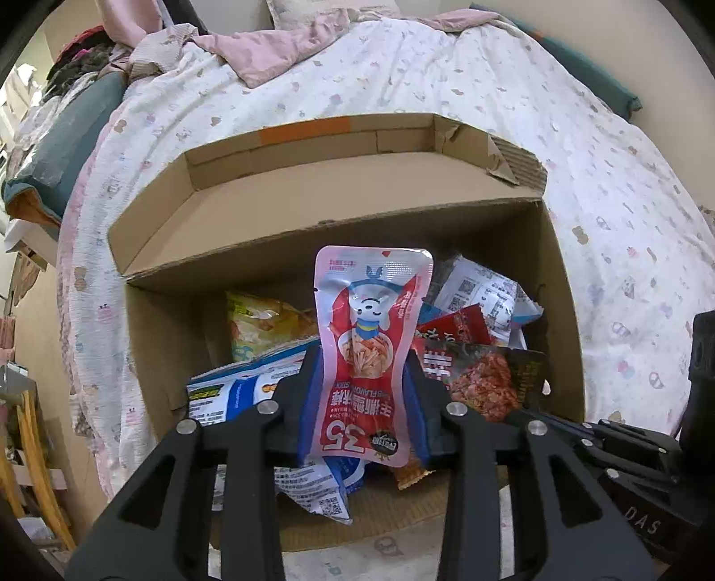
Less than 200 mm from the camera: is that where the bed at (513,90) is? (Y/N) N
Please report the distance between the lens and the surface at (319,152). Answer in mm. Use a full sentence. The estimated depth of the surface at (319,152) from the camera is 272 mm.
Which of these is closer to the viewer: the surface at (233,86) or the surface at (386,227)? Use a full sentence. Measured from the camera, the closer of the surface at (233,86) and the surface at (386,227) is the surface at (386,227).
